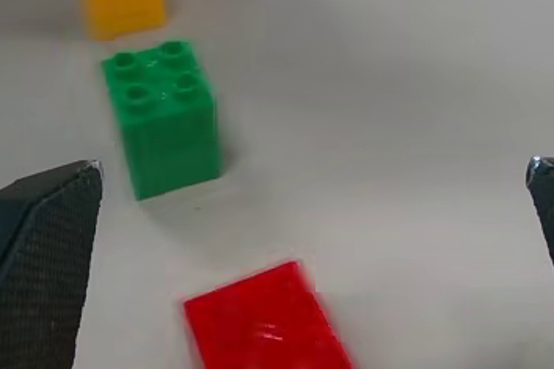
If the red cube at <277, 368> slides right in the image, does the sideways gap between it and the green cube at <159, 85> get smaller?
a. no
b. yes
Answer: a
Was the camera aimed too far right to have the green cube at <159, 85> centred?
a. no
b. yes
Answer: b
